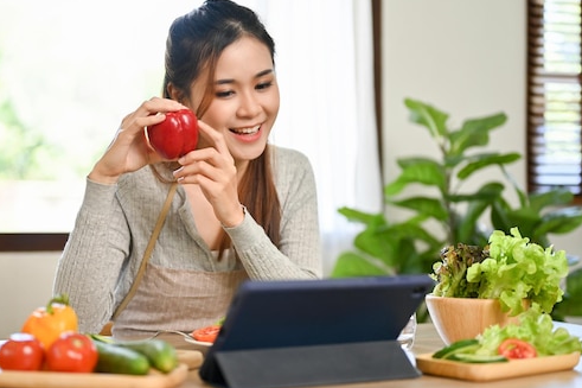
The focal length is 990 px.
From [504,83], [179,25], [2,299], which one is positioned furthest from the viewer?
[504,83]

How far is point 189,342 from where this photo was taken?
1776 mm

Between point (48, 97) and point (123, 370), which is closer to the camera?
point (123, 370)

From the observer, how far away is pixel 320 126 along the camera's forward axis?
13.4 feet

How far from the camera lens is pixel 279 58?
13.3ft

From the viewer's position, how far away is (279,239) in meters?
2.31

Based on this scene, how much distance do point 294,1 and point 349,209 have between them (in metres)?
0.88

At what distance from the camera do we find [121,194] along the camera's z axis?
2.27 metres

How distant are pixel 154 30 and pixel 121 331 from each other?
8.15 ft

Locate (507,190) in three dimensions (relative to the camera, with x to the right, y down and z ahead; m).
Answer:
(0.97, -0.02, 4.49)

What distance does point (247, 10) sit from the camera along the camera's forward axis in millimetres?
2369

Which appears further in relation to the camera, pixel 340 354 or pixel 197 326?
pixel 197 326

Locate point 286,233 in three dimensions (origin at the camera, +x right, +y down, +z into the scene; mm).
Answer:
(-11, 91, 2303)

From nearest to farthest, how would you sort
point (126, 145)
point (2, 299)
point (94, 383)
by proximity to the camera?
point (94, 383), point (126, 145), point (2, 299)

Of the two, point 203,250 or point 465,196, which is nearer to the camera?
point 203,250

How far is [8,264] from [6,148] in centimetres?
319

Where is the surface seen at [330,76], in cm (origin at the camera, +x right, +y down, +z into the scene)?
(16, -49, 412)

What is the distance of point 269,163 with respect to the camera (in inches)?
93.4

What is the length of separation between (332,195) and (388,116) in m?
0.46

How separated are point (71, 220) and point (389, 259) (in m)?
2.46

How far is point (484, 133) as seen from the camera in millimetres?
3899

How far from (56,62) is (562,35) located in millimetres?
3843

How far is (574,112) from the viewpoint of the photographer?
4594 mm
